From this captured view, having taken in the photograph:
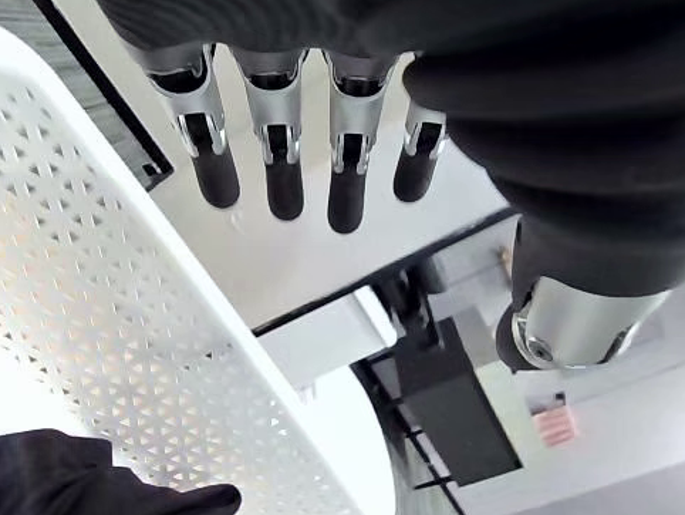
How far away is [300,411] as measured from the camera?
0.316m

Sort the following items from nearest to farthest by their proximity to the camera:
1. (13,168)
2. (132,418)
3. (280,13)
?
(280,13) → (13,168) → (132,418)

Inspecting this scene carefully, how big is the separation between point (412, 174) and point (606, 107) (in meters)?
0.107

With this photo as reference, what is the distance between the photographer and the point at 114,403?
30.1cm

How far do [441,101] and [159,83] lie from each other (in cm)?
8.5

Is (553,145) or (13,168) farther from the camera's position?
(13,168)

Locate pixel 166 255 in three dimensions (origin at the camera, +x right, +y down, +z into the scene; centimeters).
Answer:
(-10.4, -0.1, 26.5)

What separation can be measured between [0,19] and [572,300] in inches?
50.24

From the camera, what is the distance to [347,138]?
5.73 inches

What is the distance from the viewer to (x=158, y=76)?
4.55 inches

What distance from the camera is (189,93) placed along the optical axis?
125 millimetres

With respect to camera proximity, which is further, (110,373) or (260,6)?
(110,373)

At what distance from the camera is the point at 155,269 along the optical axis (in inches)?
10.56

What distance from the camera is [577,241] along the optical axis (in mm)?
75

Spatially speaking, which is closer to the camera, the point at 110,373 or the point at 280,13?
the point at 280,13

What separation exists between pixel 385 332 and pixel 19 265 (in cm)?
45.2

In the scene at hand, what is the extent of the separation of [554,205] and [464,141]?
20 mm

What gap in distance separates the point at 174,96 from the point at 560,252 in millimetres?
112

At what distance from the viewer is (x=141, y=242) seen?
0.260 meters

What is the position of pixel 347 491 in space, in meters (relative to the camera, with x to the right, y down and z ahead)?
(0.004, 0.177, 0.332)

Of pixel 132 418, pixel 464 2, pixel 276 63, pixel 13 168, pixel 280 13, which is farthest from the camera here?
pixel 132 418

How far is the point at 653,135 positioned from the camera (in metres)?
0.052

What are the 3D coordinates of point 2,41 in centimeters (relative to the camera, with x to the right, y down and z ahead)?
(-15.1, -9.6, 20.0)
